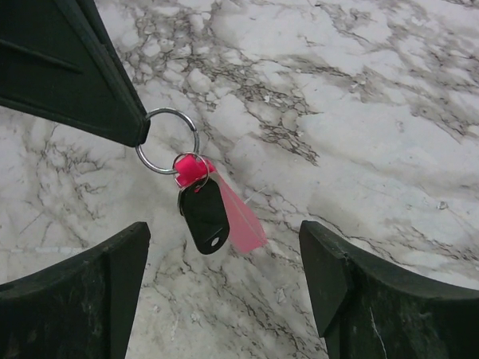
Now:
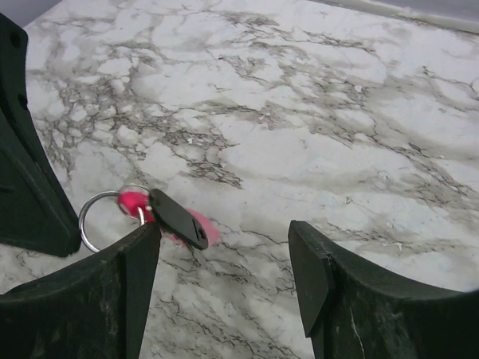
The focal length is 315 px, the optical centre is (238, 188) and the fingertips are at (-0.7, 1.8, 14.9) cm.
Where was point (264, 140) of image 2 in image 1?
[352, 113]
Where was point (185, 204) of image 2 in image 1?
[249, 170]
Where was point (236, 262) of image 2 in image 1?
[296, 247]
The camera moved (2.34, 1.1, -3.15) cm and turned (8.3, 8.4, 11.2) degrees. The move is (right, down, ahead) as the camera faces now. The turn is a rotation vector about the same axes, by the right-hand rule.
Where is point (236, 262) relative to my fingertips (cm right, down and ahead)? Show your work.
In image 1: (296, 247)
Lens distortion: small
With the camera's turn undone = (296, 247) rotated by (-8.3, -8.4, -11.2) degrees = (266, 286)
Disparity in x = 266 − 236 = 30 px
Pixels from centre = 266 − 238 = 28 px
Depth = (focal length × move right − pixels from centre × move ahead) ÷ disparity = (315 × 2.34 − 28 × (-3.15)) ÷ 30 = (737.1 − (-88.2)) ÷ 30 = 825.3 ÷ 30 = 27.5 cm
Right of the camera = (x − centre x) × depth ÷ focal length = (236 − 238) × 27.5 ÷ 315 = -0.2 cm
Down from the camera = (y − centre y) × depth ÷ focal length = (262 − 188) × 27.5 ÷ 315 = 6.5 cm
Offset = (right, down, depth) − fingertips = (-0.2, 6.5, 27.5) − (-0.7, 1.8, 14.9) = (0.5, 4.7, 12.6) cm
Would closing now pinch that exact spot? no
